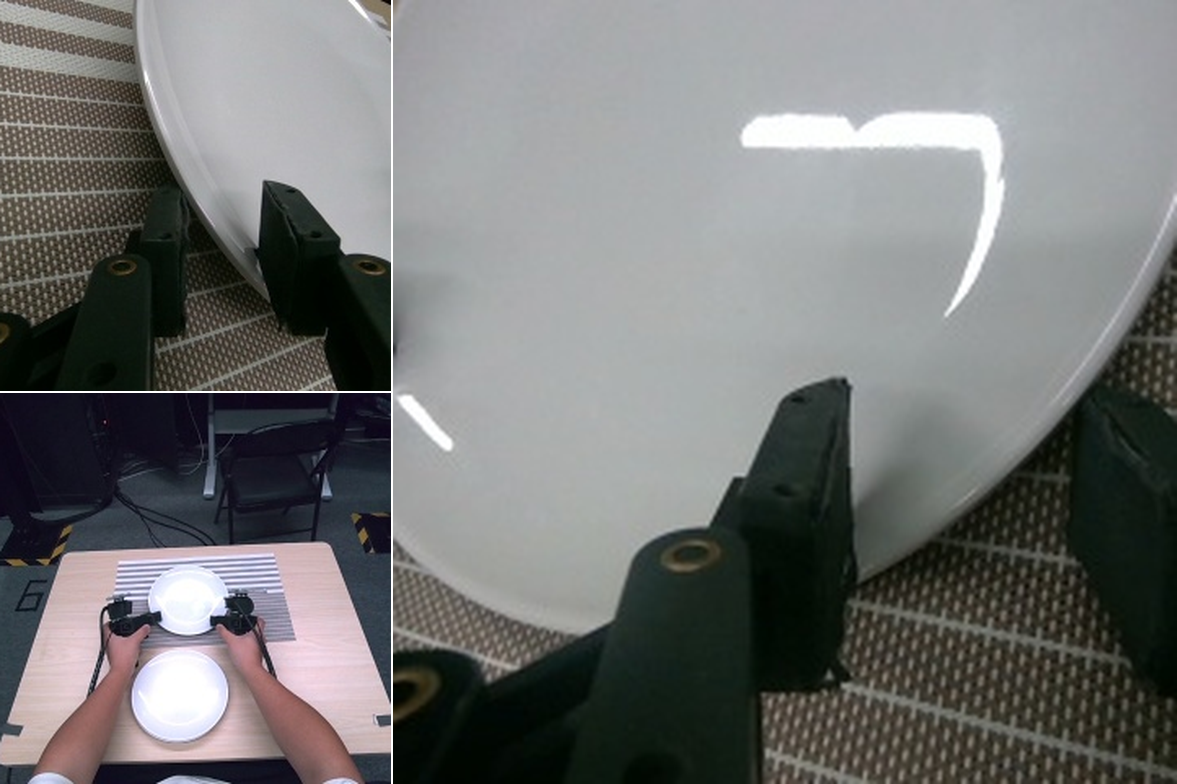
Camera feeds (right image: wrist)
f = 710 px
Of the plate seen at <701, 246> and the spot at pixel <639, 649>, the shallower in depth is the spot at pixel <639, 649>.
Taking the spot at pixel <571, 690> as the reference, the spot at pixel <877, 690> is farther away by 4.5 cm.
In the comparison between the spot at pixel <688, 511> and the spot at pixel <825, 83>, the closer to the camera is the spot at pixel <688, 511>.
